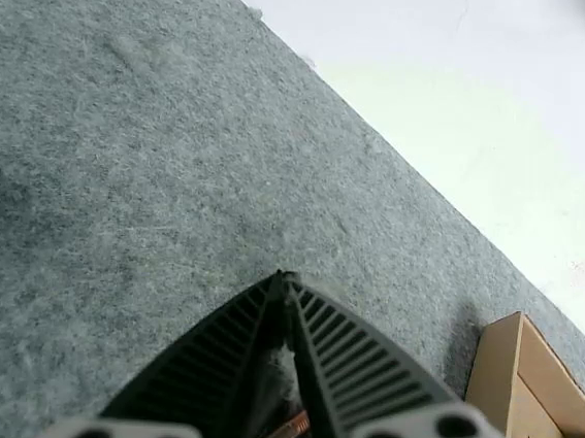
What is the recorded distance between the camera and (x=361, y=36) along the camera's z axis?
406 mm

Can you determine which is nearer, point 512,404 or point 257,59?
point 512,404

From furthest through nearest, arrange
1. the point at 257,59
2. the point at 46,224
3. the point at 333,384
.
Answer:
the point at 257,59, the point at 46,224, the point at 333,384

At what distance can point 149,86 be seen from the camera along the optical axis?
27.4 cm

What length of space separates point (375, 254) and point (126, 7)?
0.24 m

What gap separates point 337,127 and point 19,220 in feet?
0.92

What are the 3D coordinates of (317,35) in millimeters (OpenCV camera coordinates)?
(22, -162, 413)

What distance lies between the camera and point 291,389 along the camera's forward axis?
0.23m

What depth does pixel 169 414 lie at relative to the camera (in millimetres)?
84

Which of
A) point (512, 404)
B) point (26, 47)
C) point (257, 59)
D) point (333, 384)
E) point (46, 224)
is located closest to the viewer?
point (333, 384)

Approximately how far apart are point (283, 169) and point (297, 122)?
6.4 cm

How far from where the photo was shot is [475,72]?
0.41m

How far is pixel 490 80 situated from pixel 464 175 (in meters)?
0.10

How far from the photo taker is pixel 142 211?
0.23m

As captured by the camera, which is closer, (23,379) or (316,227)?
(23,379)

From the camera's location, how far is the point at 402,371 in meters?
0.09

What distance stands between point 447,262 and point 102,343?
328 millimetres

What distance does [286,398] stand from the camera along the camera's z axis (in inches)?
8.78

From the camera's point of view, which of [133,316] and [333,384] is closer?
[333,384]

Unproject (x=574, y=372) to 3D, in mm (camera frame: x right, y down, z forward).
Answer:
(317, 173, 516)

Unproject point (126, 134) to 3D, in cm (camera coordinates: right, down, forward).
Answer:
(-8.6, -4.4, 24.4)

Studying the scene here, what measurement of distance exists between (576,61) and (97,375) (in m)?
0.42

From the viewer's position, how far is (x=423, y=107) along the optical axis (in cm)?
43.8
